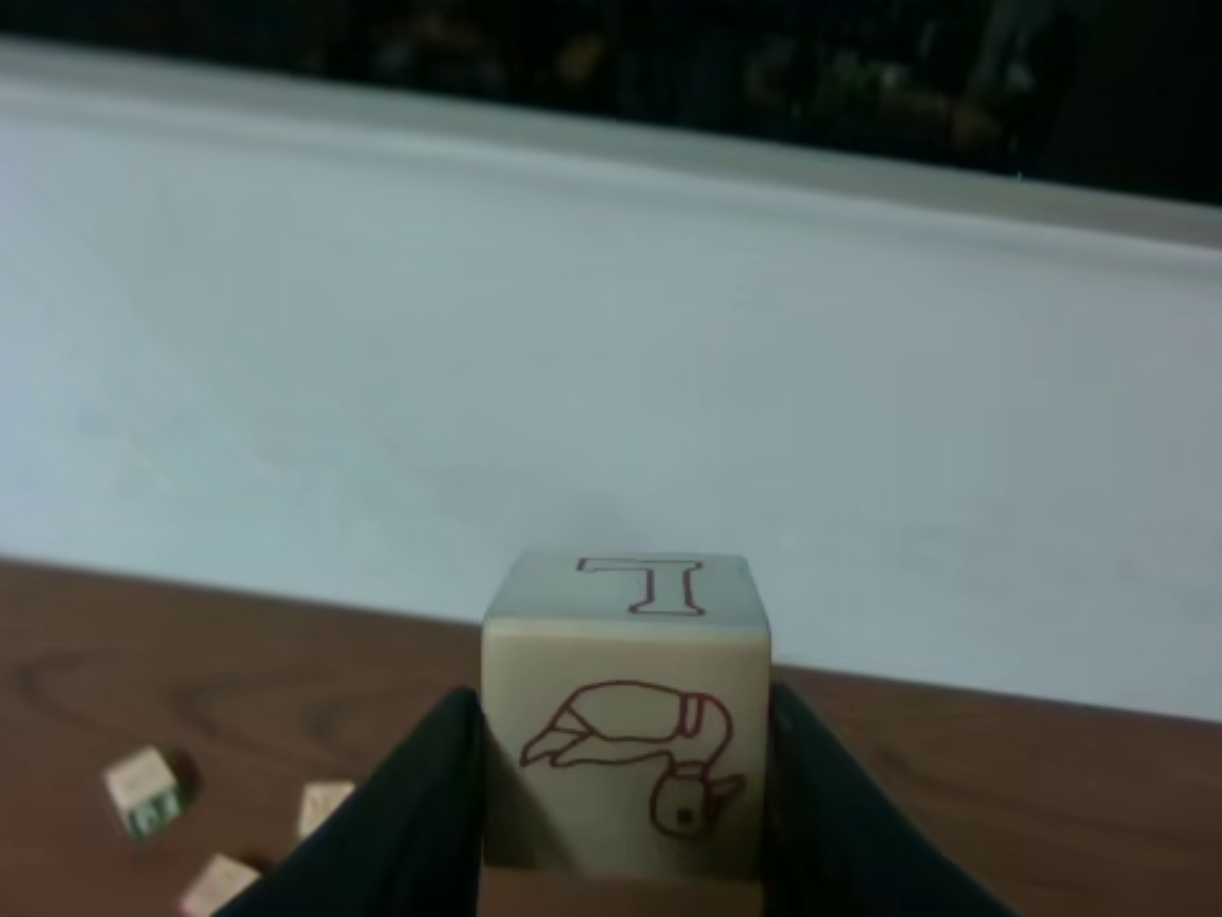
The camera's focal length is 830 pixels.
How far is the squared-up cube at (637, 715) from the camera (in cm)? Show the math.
Physical size ~ 2.9 cm
Edges: (487, 715), (765, 715)
Size in the image = 765 - 487 = 278 px
Distance from the camera = focal length * physical size / size in the image = 830 * 2.9 / 278 = 8.7 cm
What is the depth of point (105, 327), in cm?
52.0
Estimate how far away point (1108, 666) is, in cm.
62.9
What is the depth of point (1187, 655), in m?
0.616
